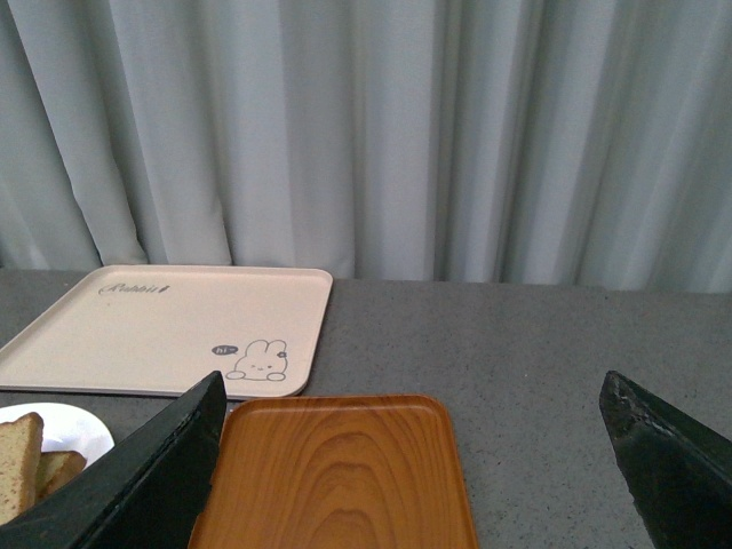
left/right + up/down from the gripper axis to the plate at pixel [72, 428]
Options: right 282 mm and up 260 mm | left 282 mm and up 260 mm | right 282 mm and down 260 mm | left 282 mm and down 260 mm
left 282 mm and down 260 mm
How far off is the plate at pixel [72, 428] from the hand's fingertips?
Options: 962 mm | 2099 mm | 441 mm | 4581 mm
441 mm
